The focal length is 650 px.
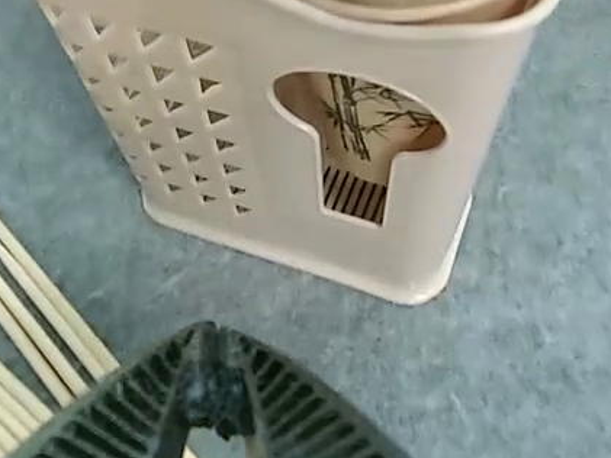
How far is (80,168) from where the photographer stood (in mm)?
313

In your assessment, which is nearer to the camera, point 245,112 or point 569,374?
point 245,112

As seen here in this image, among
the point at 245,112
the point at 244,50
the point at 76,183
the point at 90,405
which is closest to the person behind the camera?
the point at 90,405

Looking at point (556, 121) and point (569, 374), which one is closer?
point (569, 374)

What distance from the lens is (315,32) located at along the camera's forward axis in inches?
5.96

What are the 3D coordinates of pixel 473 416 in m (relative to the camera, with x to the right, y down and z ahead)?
(0.063, 0.071, 0.253)

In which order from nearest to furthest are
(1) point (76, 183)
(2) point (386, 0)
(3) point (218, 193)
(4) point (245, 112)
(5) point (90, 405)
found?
(5) point (90, 405) → (2) point (386, 0) → (4) point (245, 112) → (3) point (218, 193) → (1) point (76, 183)

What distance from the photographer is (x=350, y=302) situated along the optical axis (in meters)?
0.276

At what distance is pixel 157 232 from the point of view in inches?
11.63

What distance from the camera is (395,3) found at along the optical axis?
5.38 inches

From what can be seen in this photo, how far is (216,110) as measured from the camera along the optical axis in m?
0.200

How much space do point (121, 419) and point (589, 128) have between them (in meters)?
0.277

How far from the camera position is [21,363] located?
0.882 feet

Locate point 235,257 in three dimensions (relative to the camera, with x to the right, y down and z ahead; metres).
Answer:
(-0.031, 0.013, 0.288)

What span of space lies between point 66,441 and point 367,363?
0.603ft

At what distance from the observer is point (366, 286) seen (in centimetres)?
27.6

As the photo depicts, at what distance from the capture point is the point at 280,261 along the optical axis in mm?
284

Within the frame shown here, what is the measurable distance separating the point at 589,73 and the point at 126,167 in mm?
229

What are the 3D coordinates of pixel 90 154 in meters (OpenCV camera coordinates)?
(-0.106, -0.037, 0.317)

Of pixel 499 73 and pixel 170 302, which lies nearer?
pixel 499 73

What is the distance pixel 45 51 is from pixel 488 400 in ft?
0.931
